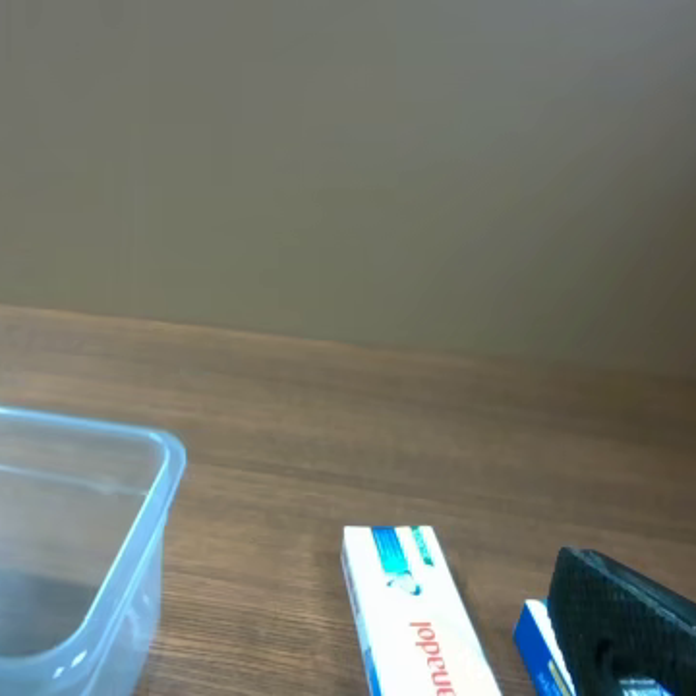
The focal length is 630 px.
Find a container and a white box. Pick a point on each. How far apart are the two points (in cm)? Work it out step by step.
Container: at (33, 490), depth ≈ 30.2 cm
White box: at (420, 646), depth ≈ 28.5 cm
Difference in the image plane ≈ 19.5 cm
Depth difference = 30.2 - 28.5 = 1.7 cm
Total distance = sqrt(difference in the image plane^2 + depth difference^2) = sqrt(19.5^2 + 1.7^2) = 19.6 cm
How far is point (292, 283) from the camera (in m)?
0.617
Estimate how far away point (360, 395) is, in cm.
54.0
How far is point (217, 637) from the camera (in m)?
0.309
